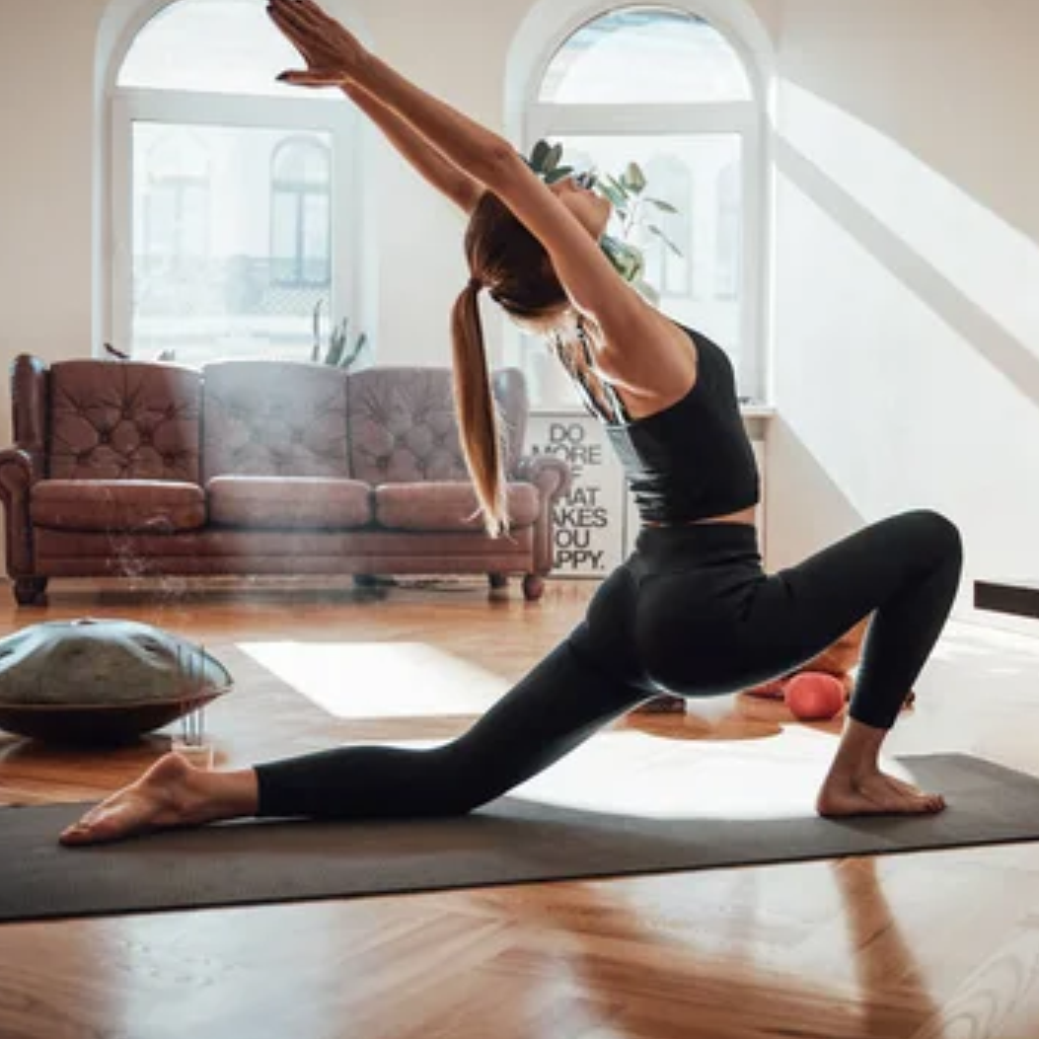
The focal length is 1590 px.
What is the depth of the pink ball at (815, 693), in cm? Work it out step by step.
Edge pixels: (783, 696), (847, 696)
True span ≈ 14.4 cm
Span in the image = 847 − 783 = 64 px
Depth = focal length × true span / span in the image = 1590 × 14.4 / 64 = 357.8 cm
